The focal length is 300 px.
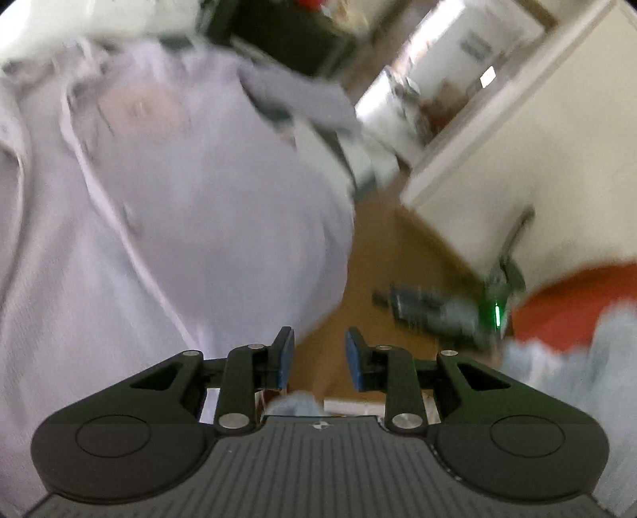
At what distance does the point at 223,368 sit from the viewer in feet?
0.292

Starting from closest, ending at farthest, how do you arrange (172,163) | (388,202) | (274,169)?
(172,163) < (274,169) < (388,202)

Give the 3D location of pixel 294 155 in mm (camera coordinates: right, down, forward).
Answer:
(-38, -161, 407)

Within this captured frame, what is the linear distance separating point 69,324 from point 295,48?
695 millimetres

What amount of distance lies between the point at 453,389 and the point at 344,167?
1.492 ft

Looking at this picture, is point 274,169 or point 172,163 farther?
point 274,169

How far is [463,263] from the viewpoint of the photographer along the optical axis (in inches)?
82.07

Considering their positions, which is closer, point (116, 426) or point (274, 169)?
point (116, 426)

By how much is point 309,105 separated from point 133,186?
1.122 ft

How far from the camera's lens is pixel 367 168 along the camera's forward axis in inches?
20.46

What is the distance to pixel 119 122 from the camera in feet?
0.920

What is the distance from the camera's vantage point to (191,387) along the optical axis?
0.074m

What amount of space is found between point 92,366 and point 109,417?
0.644 ft

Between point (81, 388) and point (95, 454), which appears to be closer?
point (95, 454)

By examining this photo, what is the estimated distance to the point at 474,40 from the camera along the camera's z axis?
235.4 cm

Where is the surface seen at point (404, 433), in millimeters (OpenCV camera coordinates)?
(18, 37, 58)

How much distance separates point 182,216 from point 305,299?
16.6 cm

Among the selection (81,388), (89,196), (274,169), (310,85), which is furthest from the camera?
(310,85)

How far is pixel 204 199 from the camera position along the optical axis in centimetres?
30.6

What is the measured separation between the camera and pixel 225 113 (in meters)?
0.364

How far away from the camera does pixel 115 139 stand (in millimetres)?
277

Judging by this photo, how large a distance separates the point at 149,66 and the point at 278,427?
509 mm

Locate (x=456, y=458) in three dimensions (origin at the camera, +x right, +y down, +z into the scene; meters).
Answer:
(0.028, 0.039, 0.048)
